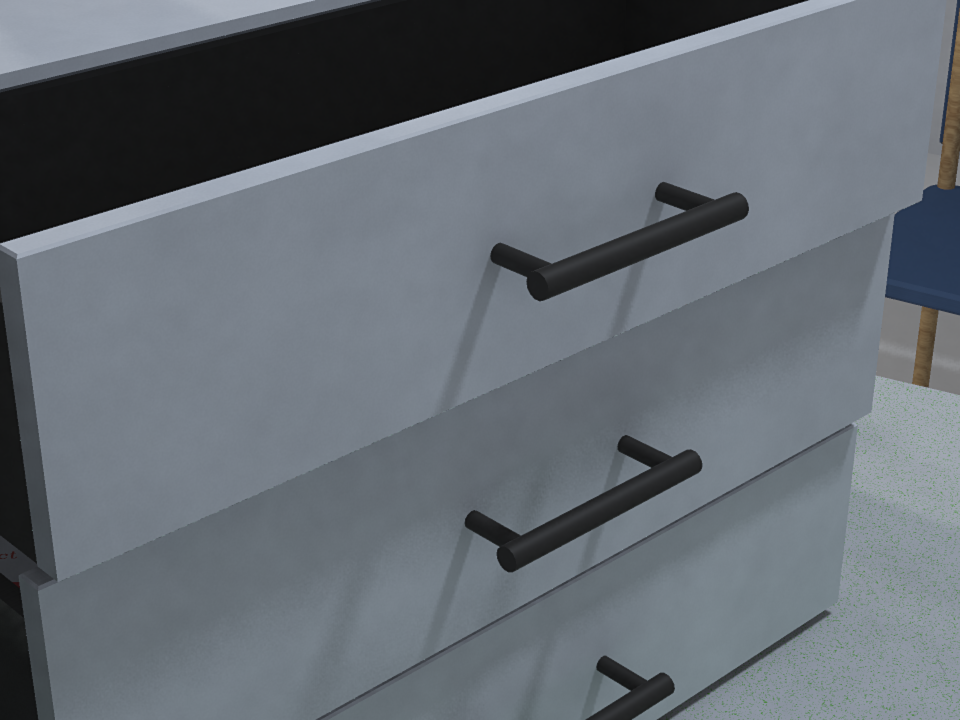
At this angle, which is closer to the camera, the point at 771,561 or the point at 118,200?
the point at 118,200

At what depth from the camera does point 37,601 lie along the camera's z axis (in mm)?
562

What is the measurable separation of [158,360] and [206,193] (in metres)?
0.05

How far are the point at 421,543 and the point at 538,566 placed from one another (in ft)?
0.25

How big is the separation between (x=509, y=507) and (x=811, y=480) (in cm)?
23.4

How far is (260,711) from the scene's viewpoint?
0.65 metres

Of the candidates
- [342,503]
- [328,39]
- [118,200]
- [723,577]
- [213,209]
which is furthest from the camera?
[723,577]

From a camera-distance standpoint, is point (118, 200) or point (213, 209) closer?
point (213, 209)

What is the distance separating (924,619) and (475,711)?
0.31 m

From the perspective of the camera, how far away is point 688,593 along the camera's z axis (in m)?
0.84

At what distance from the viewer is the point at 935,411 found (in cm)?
115.9

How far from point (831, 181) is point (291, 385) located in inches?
11.71

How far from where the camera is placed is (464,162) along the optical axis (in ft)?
2.00

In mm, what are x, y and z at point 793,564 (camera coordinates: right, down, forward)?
(161, 105, 905)

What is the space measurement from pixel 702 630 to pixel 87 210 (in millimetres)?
360

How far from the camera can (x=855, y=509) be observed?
3.444 ft

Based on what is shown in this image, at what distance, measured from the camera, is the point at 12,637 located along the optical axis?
59.3 cm

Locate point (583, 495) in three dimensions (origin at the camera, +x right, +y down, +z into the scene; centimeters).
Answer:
(4.4, 5.7, 74.6)

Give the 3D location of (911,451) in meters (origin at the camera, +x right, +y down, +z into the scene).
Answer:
(0.272, 0.058, 1.112)

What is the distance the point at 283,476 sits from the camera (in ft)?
1.96

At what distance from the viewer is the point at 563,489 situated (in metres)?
0.73

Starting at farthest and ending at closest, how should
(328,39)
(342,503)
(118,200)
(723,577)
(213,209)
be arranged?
1. (723,577)
2. (328,39)
3. (118,200)
4. (342,503)
5. (213,209)
